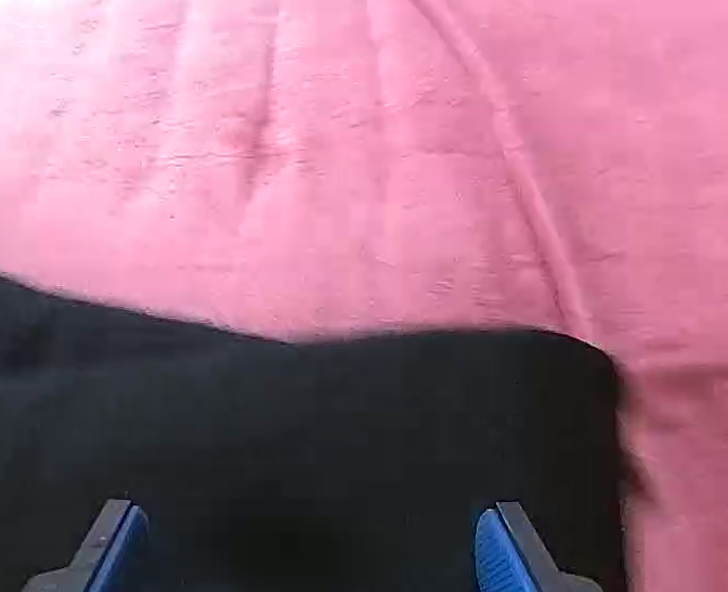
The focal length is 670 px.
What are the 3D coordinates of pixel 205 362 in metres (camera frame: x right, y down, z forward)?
(-0.045, 0.019, 0.183)

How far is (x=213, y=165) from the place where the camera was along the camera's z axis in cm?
25.6

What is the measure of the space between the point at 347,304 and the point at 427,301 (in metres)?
0.026

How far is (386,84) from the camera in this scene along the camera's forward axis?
281 mm

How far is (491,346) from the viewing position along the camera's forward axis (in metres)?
0.188

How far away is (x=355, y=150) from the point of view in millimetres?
255

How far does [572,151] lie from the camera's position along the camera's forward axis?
25.5 centimetres

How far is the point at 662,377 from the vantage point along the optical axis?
0.200 m

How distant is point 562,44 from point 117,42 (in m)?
0.226

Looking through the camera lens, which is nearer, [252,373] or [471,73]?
[252,373]

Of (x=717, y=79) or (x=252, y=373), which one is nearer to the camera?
(x=252, y=373)

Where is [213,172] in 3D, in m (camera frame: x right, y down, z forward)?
(-0.058, -0.049, 0.253)

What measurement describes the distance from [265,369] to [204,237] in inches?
2.88

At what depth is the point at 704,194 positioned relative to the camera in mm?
244

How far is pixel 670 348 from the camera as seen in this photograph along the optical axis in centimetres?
20.5

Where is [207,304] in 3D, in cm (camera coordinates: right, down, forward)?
(-5.2, 0.3, 21.8)

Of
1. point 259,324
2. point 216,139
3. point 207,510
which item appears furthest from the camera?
point 216,139

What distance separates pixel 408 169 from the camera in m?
0.247

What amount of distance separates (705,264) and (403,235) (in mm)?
114

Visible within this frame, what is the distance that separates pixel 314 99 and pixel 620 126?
13.2 centimetres

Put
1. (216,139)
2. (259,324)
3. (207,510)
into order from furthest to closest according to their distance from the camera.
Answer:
(216,139) > (259,324) > (207,510)

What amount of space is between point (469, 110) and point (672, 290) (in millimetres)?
111

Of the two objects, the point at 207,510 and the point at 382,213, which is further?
the point at 382,213
